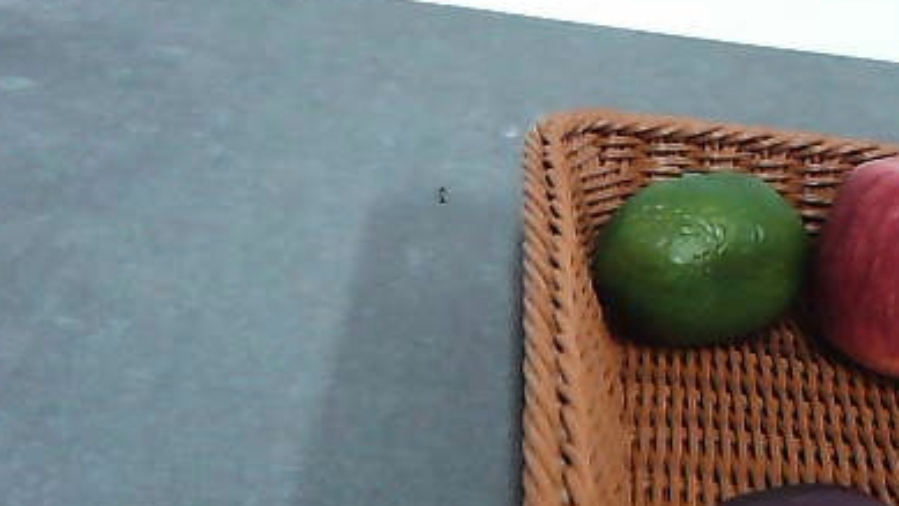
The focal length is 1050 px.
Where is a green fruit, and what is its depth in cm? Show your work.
Pixel: (701, 255)
Edge pixels: (701, 174), (701, 343)
Size in the image = 343 - 174 = 169 px
Actual size ≈ 5.6 cm
Depth = focal length · actual size / size in the image = 1050 · 5.6 / 169 = 34.8 cm
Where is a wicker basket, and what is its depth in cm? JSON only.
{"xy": [641, 433], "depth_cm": 32.3}
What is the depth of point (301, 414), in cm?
32.9
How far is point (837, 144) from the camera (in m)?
0.40
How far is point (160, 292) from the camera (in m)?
0.38
